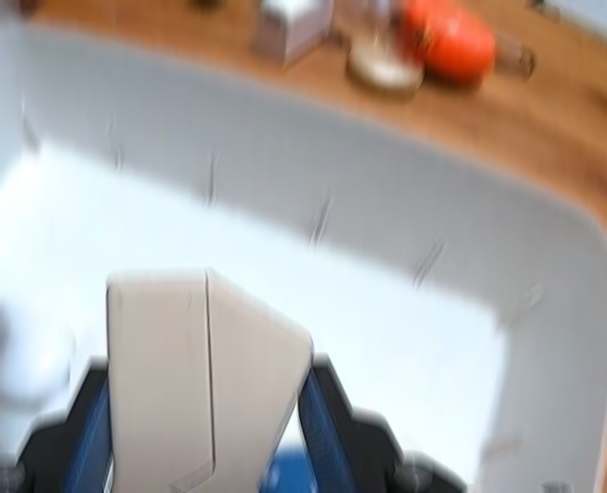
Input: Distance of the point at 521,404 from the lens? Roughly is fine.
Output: roughly 21 centimetres
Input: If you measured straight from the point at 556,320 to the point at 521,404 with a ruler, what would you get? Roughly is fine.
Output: roughly 4 centimetres
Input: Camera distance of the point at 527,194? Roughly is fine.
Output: roughly 19 centimetres
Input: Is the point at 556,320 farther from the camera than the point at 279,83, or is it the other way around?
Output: the point at 279,83
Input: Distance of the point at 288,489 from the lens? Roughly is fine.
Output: roughly 16 centimetres
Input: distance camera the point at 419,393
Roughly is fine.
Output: roughly 23 centimetres
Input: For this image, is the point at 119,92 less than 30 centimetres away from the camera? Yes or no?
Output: yes
